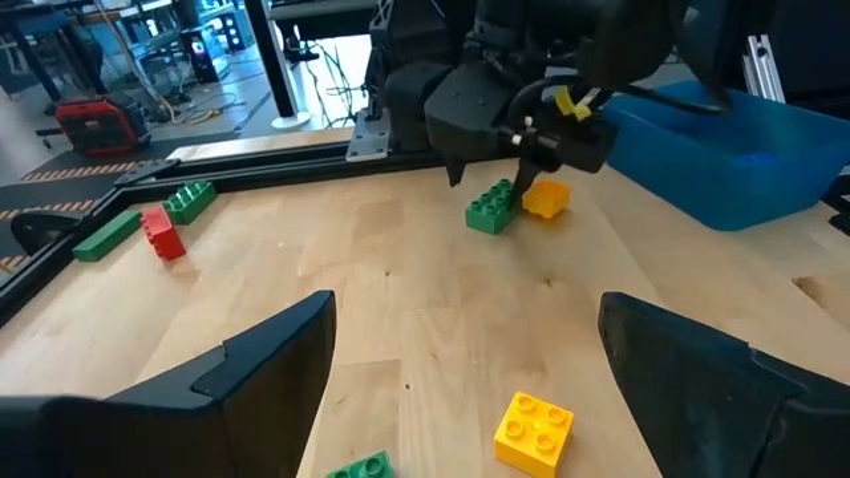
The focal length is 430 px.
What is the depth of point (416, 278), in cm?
35.5
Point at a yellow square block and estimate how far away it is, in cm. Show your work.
Pixel: (534, 428)
Edges: (499, 422), (564, 449)
Span in pixels = sqrt((564 - 499)**2 + (449 - 422)**2) = 70 px
True span ~ 3.3 cm
Distance from the camera = focal length * true span / span in pixels = 430 * 3.3 / 70 = 20.3 cm
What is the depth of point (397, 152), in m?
0.517
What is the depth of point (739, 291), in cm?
30.1
